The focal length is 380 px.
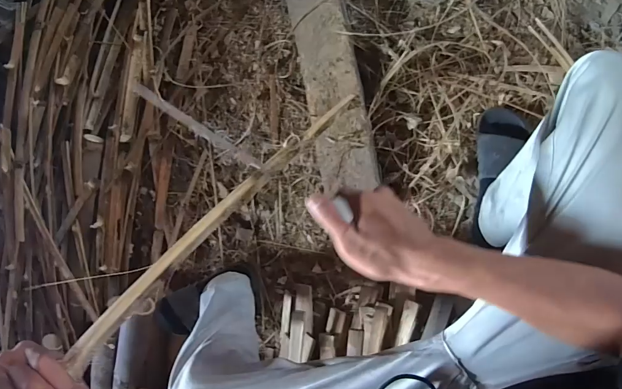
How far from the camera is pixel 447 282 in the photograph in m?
0.315

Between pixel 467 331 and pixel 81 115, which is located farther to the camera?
pixel 81 115

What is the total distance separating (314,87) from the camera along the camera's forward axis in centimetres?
71.8

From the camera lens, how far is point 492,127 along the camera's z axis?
658 millimetres

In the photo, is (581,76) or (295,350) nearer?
(581,76)

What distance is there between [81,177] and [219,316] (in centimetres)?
60.3

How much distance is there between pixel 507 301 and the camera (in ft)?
0.976

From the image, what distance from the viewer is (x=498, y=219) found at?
0.572 meters

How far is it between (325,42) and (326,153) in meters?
0.218

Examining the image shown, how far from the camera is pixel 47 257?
0.927 m

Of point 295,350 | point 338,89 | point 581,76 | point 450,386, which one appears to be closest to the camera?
point 581,76

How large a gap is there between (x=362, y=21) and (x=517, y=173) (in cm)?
43.9

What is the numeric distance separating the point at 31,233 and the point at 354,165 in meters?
0.970

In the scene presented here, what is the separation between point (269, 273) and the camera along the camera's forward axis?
0.916m

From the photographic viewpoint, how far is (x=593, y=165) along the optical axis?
29.5 centimetres

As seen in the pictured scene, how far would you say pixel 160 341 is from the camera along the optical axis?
0.857 metres

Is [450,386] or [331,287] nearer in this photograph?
[450,386]

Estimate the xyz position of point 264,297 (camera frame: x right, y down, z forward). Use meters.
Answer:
(-0.116, 0.259, 0.922)

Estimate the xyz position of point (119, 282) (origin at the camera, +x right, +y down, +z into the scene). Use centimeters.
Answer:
(-59.1, 28.3, 104.9)

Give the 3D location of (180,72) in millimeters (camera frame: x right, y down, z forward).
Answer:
(-323, -295, 862)

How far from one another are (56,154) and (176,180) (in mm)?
433

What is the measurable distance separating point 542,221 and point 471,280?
111 mm

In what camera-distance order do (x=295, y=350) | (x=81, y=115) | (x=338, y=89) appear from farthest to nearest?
(x=81, y=115) → (x=295, y=350) → (x=338, y=89)
